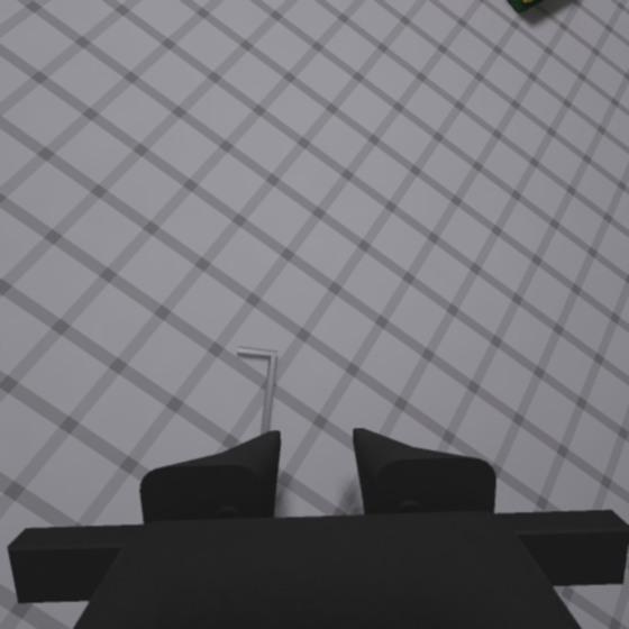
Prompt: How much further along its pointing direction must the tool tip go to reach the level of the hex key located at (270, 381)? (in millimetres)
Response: Something like 40 millimetres.

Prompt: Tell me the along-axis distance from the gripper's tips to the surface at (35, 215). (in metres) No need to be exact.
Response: Estimated 0.05 metres.

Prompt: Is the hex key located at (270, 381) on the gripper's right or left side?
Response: Left, that's it.

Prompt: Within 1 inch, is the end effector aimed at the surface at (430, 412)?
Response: No.

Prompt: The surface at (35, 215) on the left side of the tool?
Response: Yes.

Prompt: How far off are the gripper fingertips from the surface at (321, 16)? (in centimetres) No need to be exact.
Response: That's about 22 centimetres.

